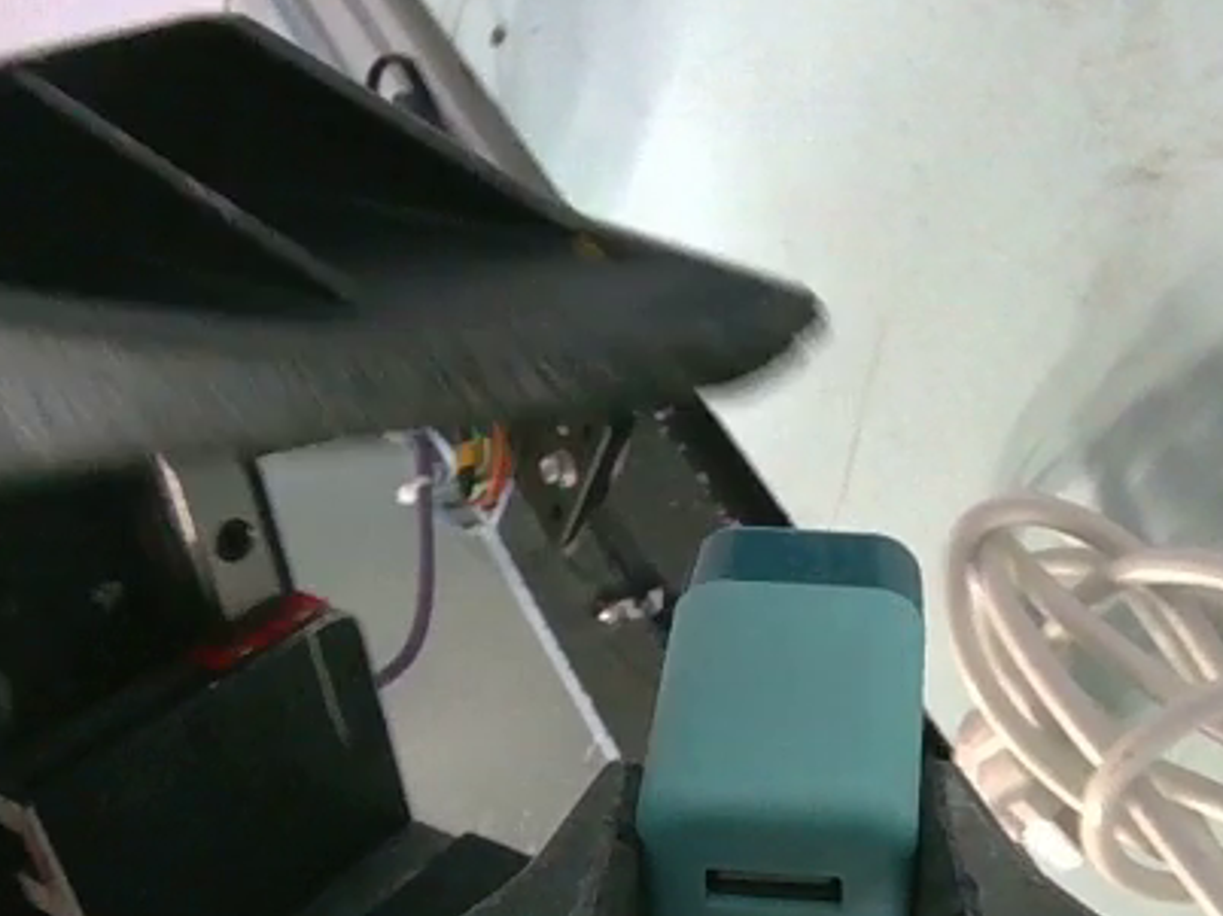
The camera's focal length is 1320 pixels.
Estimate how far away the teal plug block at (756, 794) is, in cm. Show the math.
True span ≈ 2.5 cm
Endpoints: (642, 786), (918, 806)
Span in the image = √((918 - 642)² + (806 - 786)²) = 277 px
Distance from the camera = focal length × true span / span in the image = 1320 × 2.5 / 277 = 11.9 cm
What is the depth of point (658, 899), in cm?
12.1
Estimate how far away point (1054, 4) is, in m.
0.296
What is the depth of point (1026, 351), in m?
0.319
